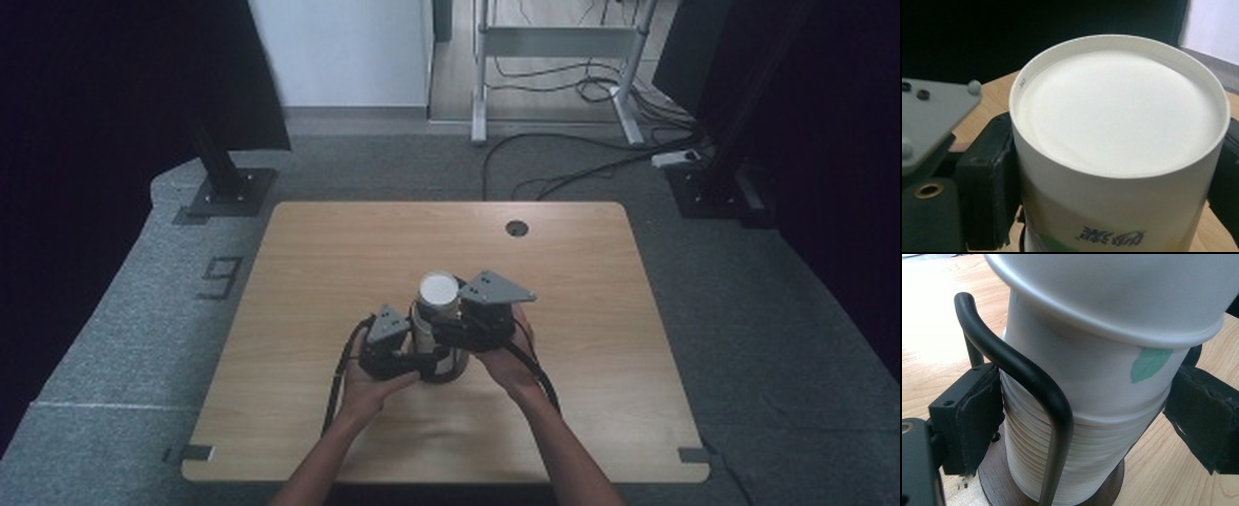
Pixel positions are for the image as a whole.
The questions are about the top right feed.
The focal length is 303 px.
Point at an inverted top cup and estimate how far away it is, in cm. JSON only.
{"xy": [1117, 119], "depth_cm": 7.5}
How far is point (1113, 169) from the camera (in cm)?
6.6
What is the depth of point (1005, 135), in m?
0.080
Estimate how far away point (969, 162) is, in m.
0.067
